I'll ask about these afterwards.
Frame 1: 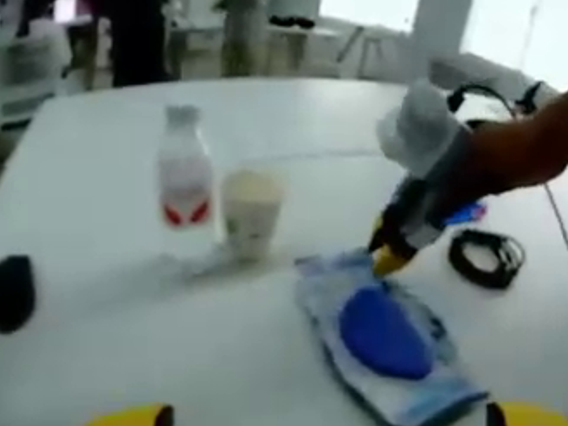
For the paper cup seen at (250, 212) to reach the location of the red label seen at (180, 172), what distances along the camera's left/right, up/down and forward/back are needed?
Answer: 0.050 meters left / 0.030 meters up / 0.061 meters back
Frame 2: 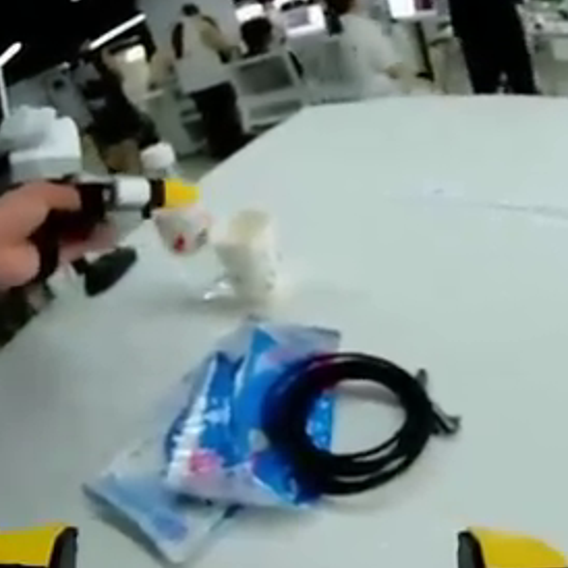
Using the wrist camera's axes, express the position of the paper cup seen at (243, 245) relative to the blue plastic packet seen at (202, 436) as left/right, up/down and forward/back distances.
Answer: 0.028 meters right / 0.153 meters up / 0.093 meters forward
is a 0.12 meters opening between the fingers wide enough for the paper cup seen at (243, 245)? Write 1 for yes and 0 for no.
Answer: 1
